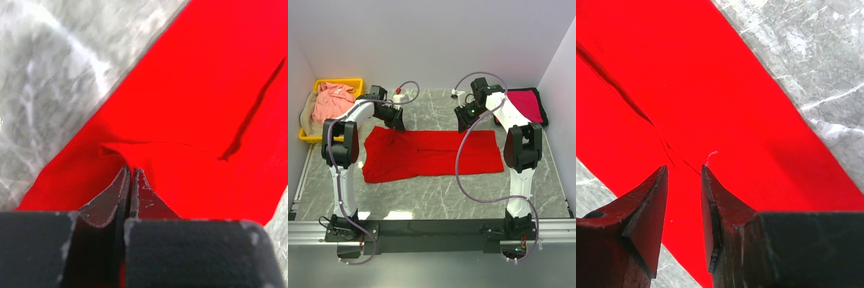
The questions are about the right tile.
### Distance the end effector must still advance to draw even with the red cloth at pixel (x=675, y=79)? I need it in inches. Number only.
4.1

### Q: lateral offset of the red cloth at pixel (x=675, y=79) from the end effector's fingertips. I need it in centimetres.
left by 1.1

